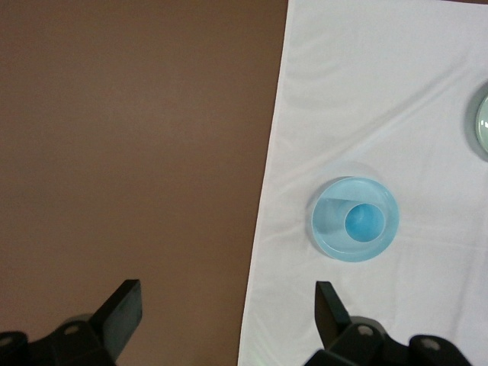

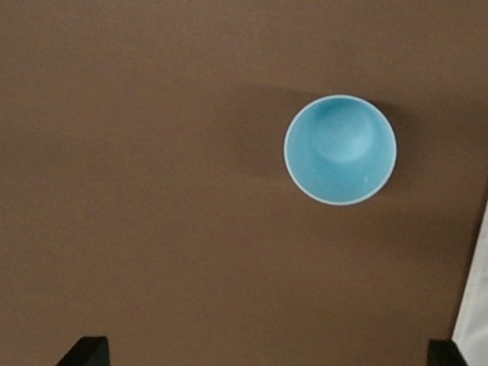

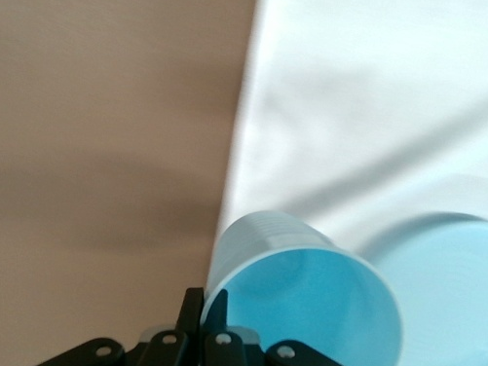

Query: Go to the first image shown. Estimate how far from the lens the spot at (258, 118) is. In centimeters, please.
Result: 61.0
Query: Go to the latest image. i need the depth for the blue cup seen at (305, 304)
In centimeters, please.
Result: 20.3
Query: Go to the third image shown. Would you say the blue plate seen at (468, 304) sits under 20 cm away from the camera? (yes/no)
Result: No.
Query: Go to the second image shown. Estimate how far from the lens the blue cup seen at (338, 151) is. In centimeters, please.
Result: 43.3
